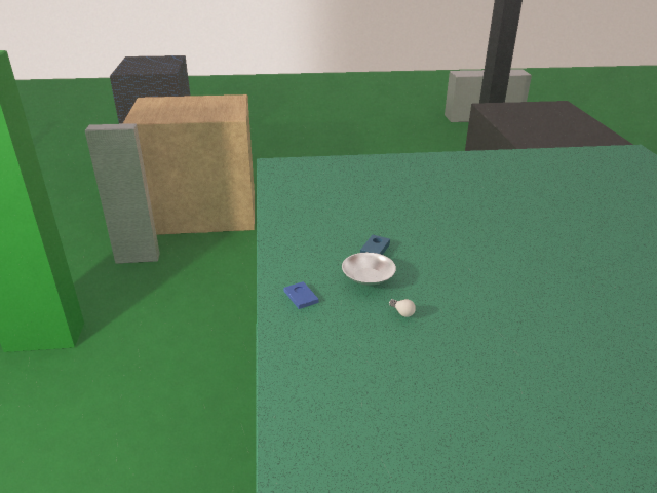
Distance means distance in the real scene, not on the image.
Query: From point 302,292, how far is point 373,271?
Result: approx. 0.160 m
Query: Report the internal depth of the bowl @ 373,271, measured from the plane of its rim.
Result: approx. 0.023 m
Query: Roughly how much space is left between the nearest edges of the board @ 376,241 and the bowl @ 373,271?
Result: approx. 0.021 m
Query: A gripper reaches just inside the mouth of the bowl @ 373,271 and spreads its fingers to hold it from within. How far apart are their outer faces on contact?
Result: approx. 0.103 m
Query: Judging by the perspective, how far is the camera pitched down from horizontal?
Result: approx. 32°
